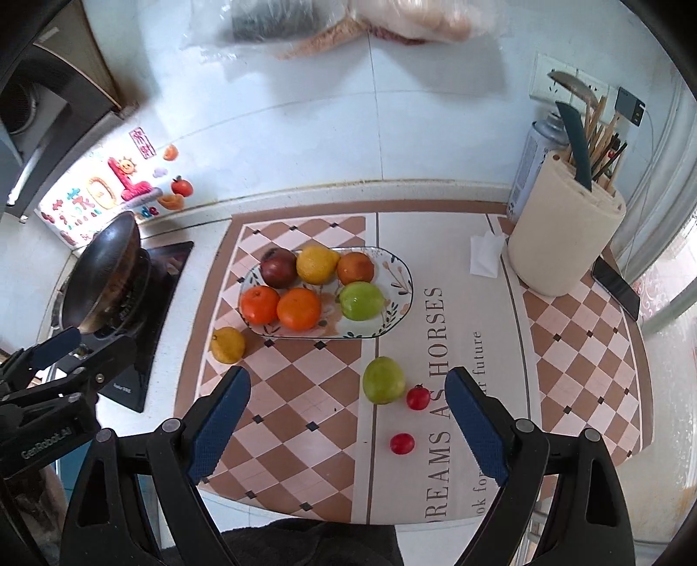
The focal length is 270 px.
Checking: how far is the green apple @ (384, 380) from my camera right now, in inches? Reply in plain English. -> The range from the camera to the green apple @ (384, 380) is 12.2 in.
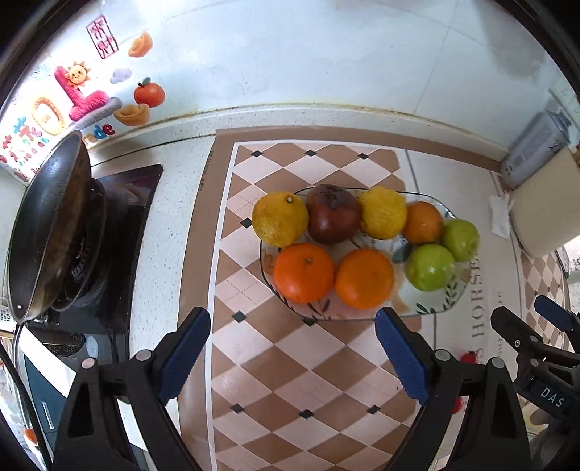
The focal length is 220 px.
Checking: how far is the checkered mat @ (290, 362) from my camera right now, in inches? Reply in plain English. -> The range from the camera to the checkered mat @ (290, 362) is 9.1 in.
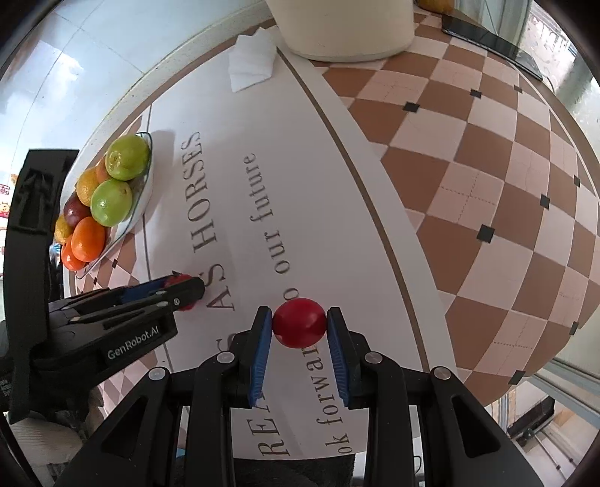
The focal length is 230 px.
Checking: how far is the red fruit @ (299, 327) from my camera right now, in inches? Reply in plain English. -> The range from the camera to the red fruit @ (299, 327) is 4.3 in.
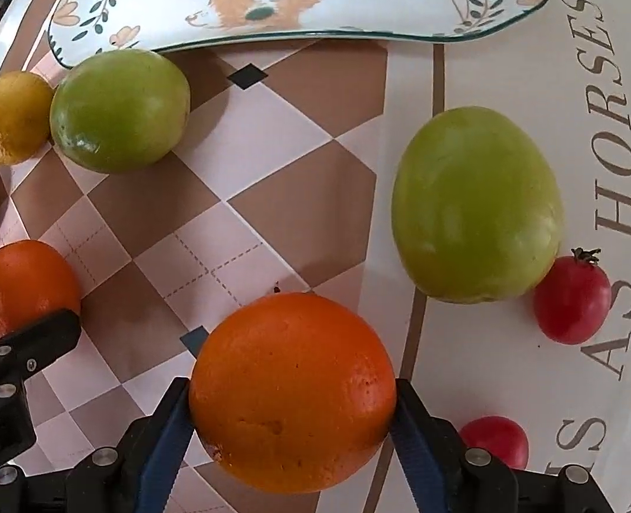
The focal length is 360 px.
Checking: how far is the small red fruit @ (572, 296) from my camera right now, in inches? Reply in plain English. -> The range from the camera to the small red fruit @ (572, 296) is 3.9 in.
